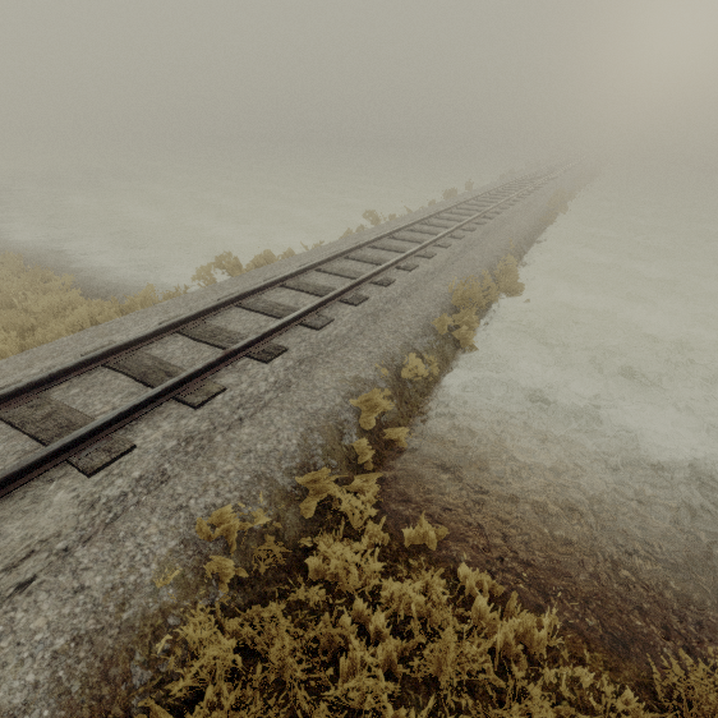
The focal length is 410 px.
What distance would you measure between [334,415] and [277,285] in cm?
452

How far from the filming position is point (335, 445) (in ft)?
17.3

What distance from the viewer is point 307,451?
5.03m

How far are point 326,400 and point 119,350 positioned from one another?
11.0 feet

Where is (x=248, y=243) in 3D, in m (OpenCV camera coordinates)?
(-4.40, -4.58, 16.29)

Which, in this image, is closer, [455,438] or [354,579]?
[354,579]

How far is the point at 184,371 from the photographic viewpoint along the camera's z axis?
596cm

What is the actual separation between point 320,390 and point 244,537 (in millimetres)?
2515

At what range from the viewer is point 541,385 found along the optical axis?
25.6ft

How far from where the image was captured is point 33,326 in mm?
8205

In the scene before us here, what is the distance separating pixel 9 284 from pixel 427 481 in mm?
10643

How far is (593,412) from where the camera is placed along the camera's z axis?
7081 mm

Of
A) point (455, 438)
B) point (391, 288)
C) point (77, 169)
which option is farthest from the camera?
point (77, 169)

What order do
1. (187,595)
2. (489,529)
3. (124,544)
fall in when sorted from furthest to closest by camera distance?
(489,529) > (124,544) > (187,595)

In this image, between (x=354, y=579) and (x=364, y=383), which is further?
(x=364, y=383)

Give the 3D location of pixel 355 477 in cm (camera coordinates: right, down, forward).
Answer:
(-4, 151, 517)

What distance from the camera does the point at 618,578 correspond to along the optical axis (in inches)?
169

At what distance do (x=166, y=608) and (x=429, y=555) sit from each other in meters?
2.59

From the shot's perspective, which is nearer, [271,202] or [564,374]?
[564,374]

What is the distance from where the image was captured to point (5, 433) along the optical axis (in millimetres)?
4733

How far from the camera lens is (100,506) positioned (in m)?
3.97
